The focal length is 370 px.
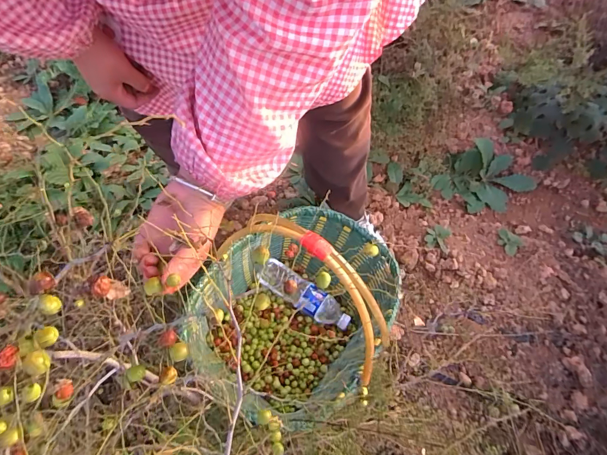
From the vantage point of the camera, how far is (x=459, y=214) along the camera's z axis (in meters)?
1.07

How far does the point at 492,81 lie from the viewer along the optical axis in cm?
120.5

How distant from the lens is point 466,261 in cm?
96.9

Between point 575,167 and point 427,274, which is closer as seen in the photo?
point 427,274

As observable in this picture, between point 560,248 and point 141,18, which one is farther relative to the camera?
point 560,248

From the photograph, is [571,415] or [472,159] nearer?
[571,415]

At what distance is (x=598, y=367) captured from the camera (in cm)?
86.0

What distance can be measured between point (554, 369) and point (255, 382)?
67.7 cm

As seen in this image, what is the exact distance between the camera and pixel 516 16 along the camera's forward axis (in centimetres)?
142.4

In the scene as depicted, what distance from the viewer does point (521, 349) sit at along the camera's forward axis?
2.893ft

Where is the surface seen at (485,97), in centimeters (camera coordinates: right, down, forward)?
(56.7, -41.0, 118.7)

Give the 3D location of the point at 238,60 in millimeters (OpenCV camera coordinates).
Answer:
(-51, -130, 282)

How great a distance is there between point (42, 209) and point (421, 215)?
1.01 m

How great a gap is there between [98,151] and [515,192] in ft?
4.04

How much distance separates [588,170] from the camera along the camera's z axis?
110.2 centimetres

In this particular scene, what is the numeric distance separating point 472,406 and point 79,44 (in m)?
0.96

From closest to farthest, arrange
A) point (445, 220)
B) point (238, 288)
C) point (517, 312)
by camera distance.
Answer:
point (238, 288) < point (517, 312) < point (445, 220)

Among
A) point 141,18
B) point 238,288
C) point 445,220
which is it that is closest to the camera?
point 141,18

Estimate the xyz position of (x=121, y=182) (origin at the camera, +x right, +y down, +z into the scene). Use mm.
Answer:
(-507, -125, 984)

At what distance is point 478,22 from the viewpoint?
4.281 feet

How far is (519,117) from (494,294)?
0.57 metres

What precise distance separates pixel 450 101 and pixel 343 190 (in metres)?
0.59

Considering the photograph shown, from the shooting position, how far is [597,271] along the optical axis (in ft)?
3.27
